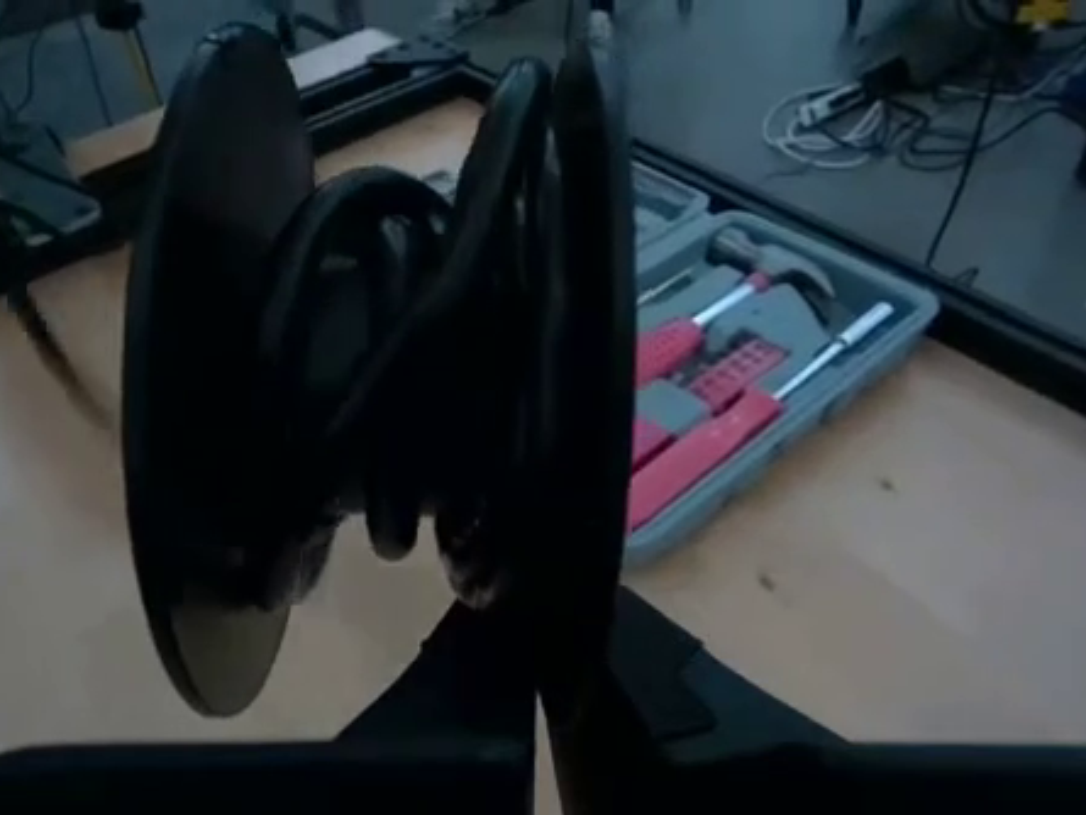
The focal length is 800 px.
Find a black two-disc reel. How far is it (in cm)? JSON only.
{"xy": [384, 330], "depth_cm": 9.3}
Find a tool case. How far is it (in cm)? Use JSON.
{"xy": [767, 337], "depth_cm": 36.1}
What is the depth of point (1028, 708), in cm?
25.5
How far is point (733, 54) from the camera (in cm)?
246.4
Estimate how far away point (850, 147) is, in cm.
199.3
